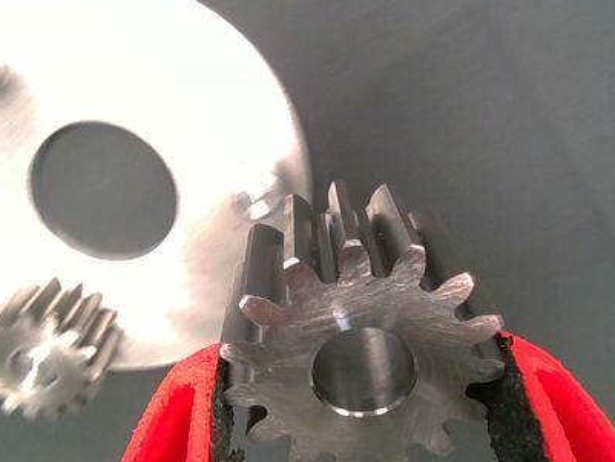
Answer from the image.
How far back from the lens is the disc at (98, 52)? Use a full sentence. The distance from the camera to the disc at (98, 52) is 18.0 cm.
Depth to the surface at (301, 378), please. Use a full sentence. Relative to the camera, the surface at (301, 378) sits at a depth of 8.6 cm.
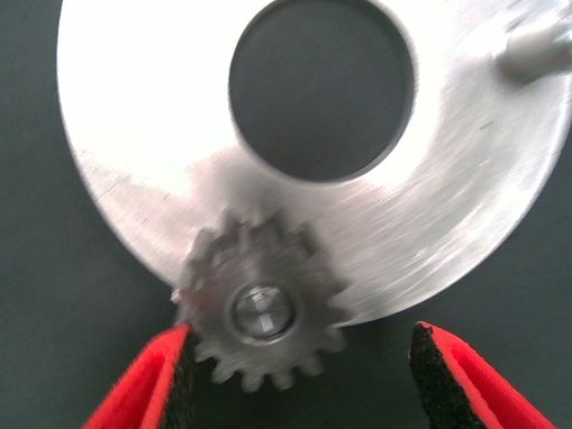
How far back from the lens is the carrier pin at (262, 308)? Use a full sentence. The distance from the camera to the carrier pin at (262, 308) is 9.9 cm.
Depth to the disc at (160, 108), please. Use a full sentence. Relative to the camera, the disc at (160, 108) sits at a depth of 11.5 cm.
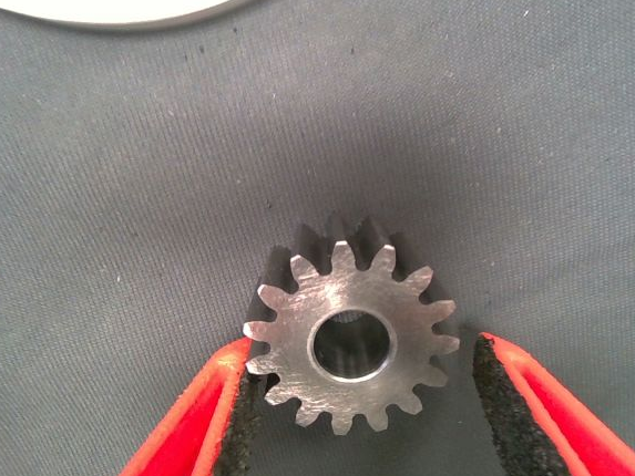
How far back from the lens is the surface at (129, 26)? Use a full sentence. The distance from the camera to the surface at (129, 26) is 8.6 cm.
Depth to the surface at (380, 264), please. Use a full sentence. Relative to the camera, the surface at (380, 264) sits at a depth of 7.4 cm.
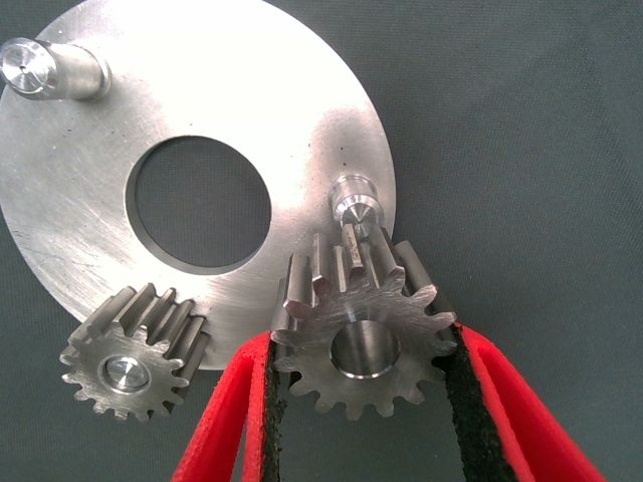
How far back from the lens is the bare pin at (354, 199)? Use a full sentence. The distance from the camera to the bare pin at (354, 199) is 10.9 cm.
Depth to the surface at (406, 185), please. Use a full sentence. Relative to the camera, the surface at (406, 185) sits at a depth of 14.0 cm.
